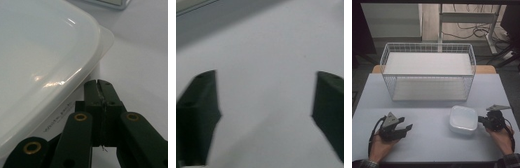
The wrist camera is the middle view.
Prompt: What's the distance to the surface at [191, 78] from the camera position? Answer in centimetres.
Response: 17.0

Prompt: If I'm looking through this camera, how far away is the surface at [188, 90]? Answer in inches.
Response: 3.5

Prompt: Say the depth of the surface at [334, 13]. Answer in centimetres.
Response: 24.7

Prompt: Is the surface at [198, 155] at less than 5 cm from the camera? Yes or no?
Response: no

